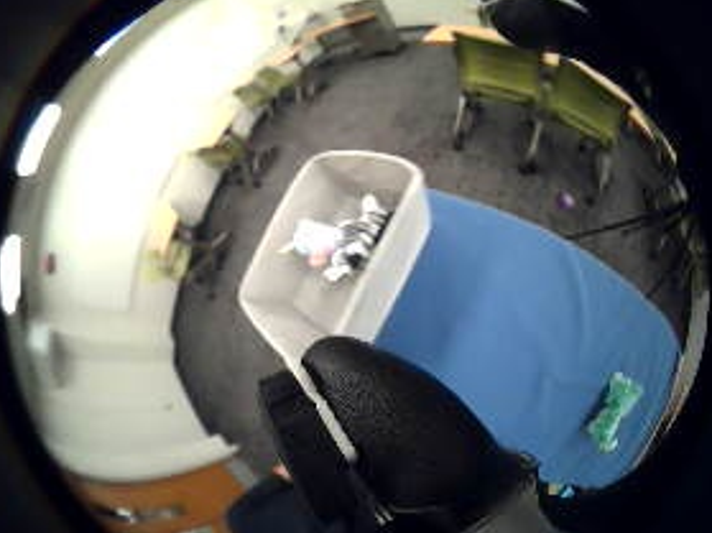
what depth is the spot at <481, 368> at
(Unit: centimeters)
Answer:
33.0
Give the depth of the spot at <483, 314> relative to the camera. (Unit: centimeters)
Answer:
35.4
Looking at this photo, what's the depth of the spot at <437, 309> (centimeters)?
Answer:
39.6
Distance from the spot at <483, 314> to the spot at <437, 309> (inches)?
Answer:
3.7
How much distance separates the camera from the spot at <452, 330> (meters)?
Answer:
0.373
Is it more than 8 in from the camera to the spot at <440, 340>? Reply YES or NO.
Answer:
YES
